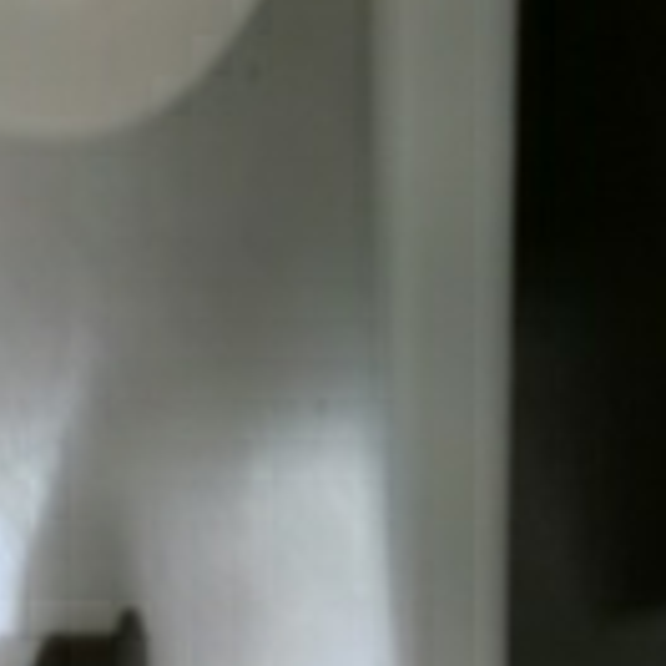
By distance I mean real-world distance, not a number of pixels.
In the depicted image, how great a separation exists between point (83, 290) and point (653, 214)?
6.0 cm

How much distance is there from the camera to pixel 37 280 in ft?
0.27

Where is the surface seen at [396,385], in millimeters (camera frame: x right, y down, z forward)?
(6, 3, 76)

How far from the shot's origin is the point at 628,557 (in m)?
0.09

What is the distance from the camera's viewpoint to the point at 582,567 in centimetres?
9.4

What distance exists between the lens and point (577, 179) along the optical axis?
83mm

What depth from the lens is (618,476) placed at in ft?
0.30

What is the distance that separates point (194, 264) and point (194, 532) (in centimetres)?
1.8

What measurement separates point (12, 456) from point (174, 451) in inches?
0.66

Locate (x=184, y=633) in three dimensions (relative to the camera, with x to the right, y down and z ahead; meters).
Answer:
(-0.017, 0.019, 0.093)

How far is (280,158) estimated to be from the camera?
8.0cm

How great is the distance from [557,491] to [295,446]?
0.03 m

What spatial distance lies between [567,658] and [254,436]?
0.135 feet

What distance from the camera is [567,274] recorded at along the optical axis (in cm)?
8.5

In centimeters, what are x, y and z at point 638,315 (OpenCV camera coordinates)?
(3.4, -0.1, 8.7)

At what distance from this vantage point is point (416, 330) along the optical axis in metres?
0.07

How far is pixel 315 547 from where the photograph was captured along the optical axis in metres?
0.09
